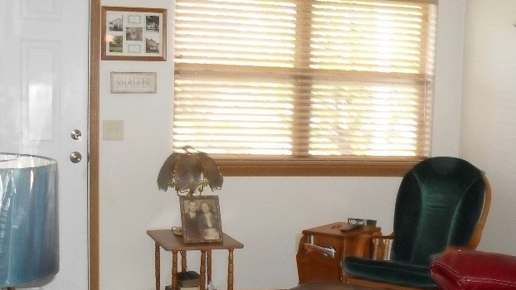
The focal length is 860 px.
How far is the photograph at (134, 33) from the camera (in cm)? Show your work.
Endpoints: (101, 33), (166, 33)
Physical size ≈ 39.8 cm
Size in pixels = 166 - 101 = 65 px
Depth = focal length * physical size / size in pixels = 860 * 39.8 / 65 = 526.6 cm
